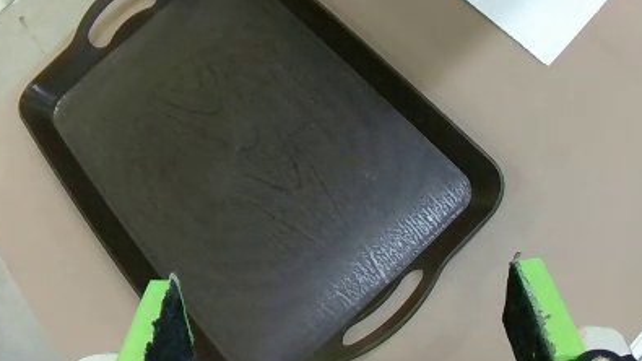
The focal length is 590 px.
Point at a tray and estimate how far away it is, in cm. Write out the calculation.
Pixel: (239, 148)
Endpoints: (134, 287), (360, 42)
Size in the image = sqrt((360 - 134)**2 + (287 - 42)**2) = 333 px
Actual size ~ 29.1 cm
Depth = focal length * actual size / size in the image = 590 * 29.1 / 333 = 51.6 cm
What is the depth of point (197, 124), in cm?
53.4
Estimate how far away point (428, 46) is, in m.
0.53
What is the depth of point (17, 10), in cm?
173.0
